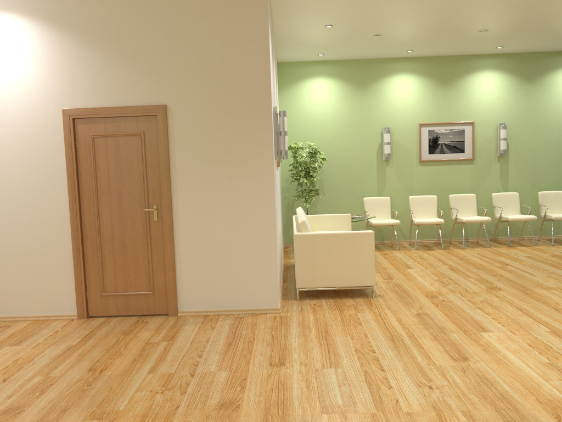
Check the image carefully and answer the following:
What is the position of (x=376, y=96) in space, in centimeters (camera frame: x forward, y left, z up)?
(876, -171, 206)

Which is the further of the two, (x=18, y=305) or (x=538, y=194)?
(x=538, y=194)

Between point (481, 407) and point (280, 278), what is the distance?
10.9 feet

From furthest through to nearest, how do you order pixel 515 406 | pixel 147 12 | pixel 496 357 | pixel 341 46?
pixel 341 46, pixel 147 12, pixel 496 357, pixel 515 406

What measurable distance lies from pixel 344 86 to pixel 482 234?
12.1ft

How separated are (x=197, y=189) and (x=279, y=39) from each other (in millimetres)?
3376

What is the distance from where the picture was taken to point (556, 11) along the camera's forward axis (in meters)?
6.29

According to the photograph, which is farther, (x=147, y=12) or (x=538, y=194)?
(x=538, y=194)

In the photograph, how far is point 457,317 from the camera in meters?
4.60

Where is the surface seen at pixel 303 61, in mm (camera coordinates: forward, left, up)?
(8721, -408, 2680)

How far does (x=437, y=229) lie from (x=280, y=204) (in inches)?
135

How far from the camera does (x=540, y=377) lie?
10.8 feet

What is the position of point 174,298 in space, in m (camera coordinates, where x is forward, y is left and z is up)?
(4.93, 1.08, -0.88)

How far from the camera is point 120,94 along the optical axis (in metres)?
4.78

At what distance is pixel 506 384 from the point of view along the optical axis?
3187 mm

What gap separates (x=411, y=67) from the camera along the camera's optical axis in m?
8.71

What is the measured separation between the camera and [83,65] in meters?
4.76

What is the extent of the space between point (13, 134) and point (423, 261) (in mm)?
5552

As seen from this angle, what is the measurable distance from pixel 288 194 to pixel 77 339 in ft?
17.1

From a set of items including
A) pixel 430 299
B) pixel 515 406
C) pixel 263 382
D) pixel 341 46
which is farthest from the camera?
pixel 341 46

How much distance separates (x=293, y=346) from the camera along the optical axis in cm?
401

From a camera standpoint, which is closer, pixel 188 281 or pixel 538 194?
pixel 188 281

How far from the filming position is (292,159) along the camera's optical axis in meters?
8.89
